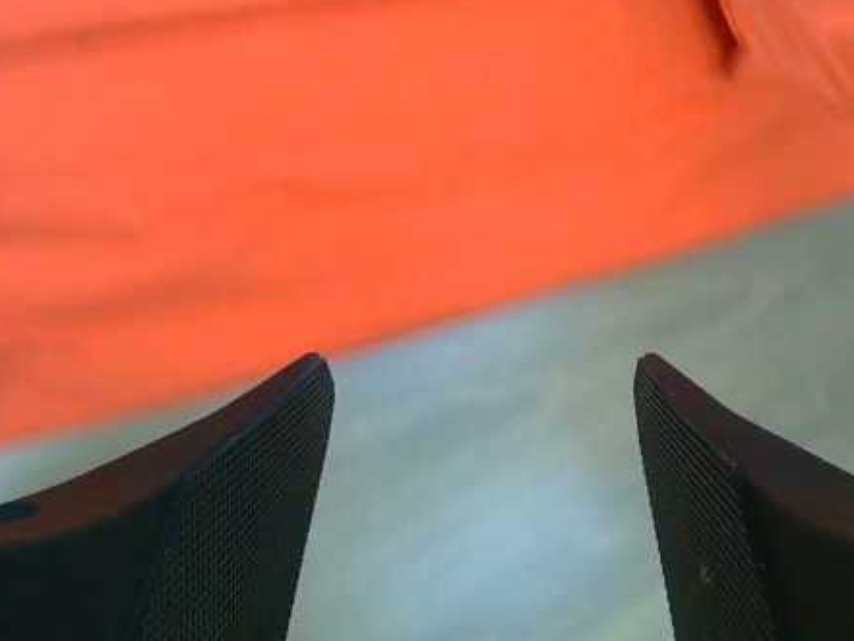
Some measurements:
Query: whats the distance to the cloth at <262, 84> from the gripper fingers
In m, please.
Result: 0.176 m
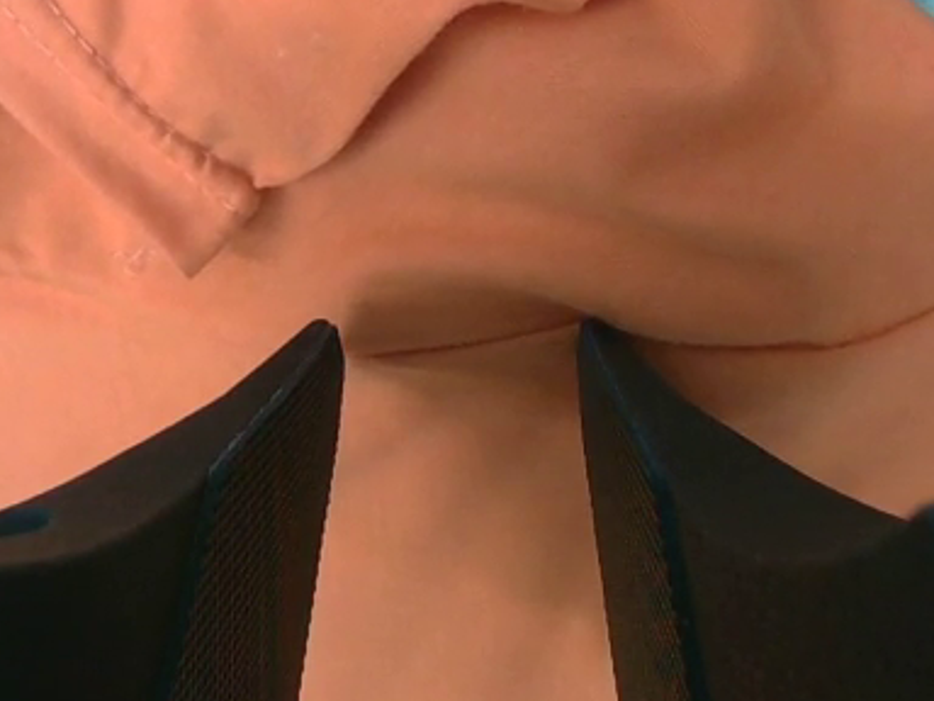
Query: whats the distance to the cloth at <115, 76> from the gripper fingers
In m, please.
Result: 0.067 m
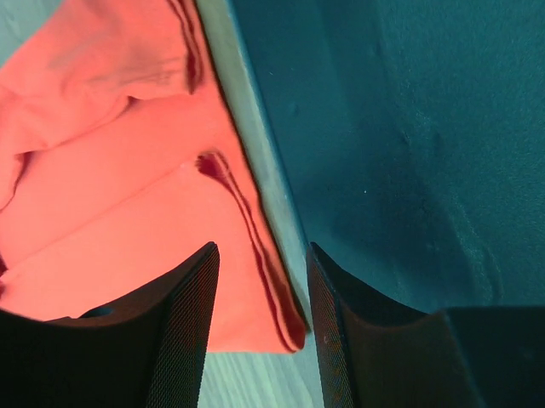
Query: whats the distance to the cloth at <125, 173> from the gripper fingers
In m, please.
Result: 0.130 m
